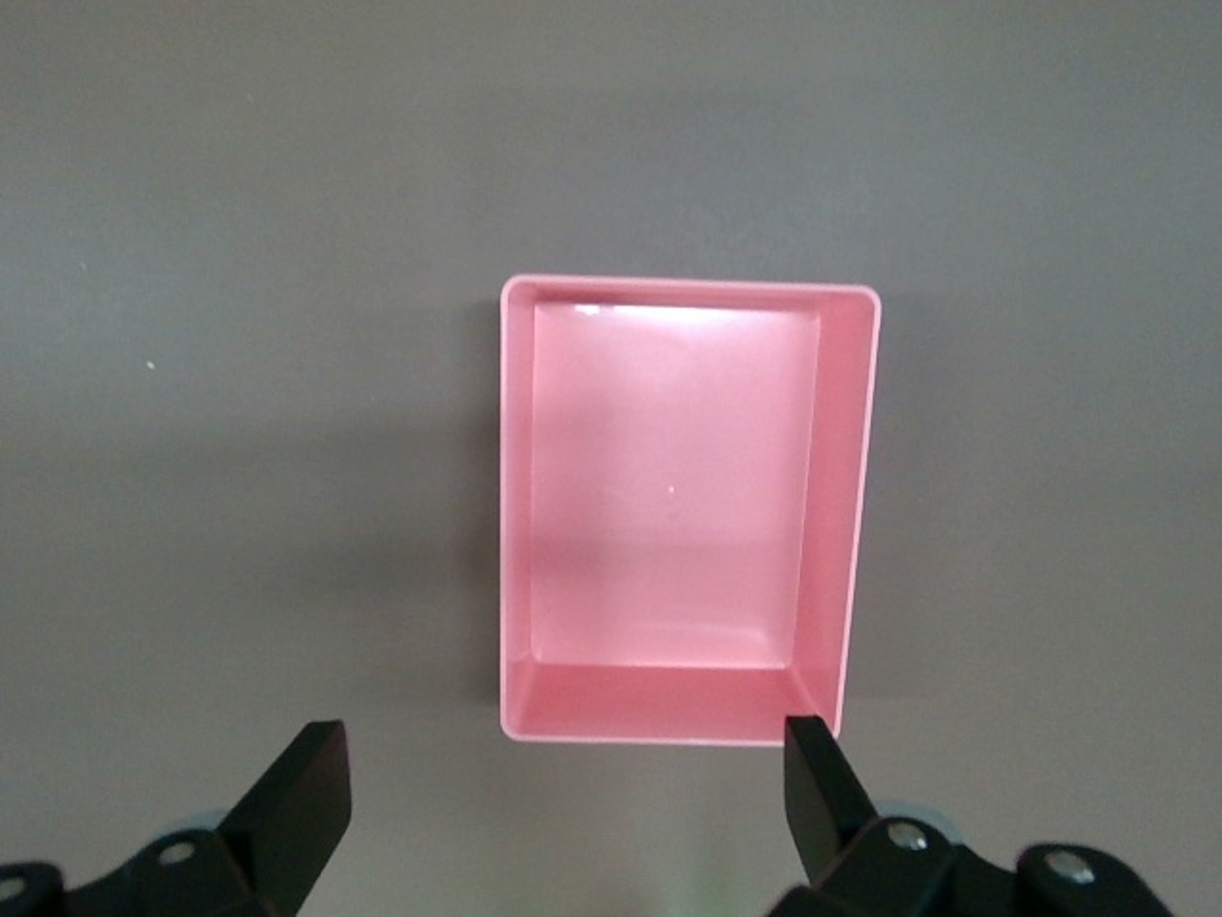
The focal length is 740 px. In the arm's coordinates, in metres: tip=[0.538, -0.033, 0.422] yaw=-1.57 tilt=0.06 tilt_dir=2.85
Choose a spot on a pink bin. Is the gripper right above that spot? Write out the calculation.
Pink bin: at (684, 419)
Going straight down, the gripper lands at: (606, 443)
Error right in the image ≈ 0.061 m
Error up in the image ≈ 0.018 m
Image right, in the arm's axes = (cos(yaw), sin(yaw)) = (cos(-1.57), sin(-1.57)) = (0.001, -1.000)
Image up, in the arm's axes = (-sin(yaw), cos(yaw)) = (1.000, 0.001)
Move = error right × image right + error up × image up = 0.061 × (0.001, -1.000) + 0.018 × (1.000, 0.001) = (0.018, -0.061) m
Target = tip + move = (0.538, -0.033) + (0.018, -0.061) = (0.556, -0.094) m
Length of the move = √(0.018² + (-0.061)²) = 0.064 m
Lined up (within 0.02 m)? 0.064 ≥ 0.02, so no
